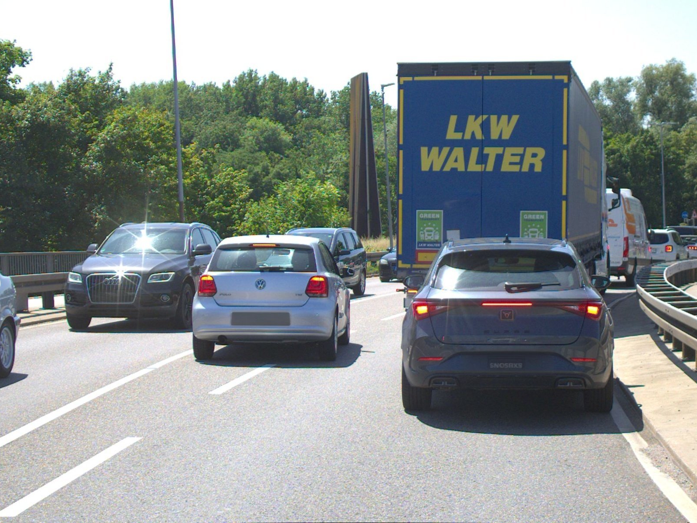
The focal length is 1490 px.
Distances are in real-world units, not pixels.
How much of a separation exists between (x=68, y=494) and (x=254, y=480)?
119 centimetres

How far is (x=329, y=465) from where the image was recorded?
31.4ft

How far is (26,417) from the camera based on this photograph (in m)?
11.9

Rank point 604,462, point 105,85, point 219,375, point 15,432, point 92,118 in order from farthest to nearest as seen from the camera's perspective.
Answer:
point 105,85 > point 92,118 > point 219,375 > point 15,432 > point 604,462

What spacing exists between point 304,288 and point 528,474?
758cm

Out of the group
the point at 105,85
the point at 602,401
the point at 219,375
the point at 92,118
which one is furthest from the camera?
the point at 105,85

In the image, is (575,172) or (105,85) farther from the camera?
(105,85)

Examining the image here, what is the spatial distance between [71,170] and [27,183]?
2288mm

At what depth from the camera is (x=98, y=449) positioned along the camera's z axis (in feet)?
33.9

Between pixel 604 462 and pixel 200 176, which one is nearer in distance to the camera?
pixel 604 462

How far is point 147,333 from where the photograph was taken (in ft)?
69.6

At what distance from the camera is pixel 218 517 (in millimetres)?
7940

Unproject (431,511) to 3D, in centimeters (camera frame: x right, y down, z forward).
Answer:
(45, 135, 812)

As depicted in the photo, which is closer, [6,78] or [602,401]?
[602,401]

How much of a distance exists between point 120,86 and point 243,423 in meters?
37.3

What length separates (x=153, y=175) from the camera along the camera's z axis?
44359mm

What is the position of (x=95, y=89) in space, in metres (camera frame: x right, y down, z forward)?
(-8.05, -5.43, 47.56)

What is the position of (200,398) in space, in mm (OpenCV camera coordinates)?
(-1313, 1211, 13272)

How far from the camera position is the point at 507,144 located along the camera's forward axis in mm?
22004

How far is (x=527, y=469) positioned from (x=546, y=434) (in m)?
1.74

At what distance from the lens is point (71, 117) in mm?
42226

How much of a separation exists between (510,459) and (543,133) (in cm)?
1235

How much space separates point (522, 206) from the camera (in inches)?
866
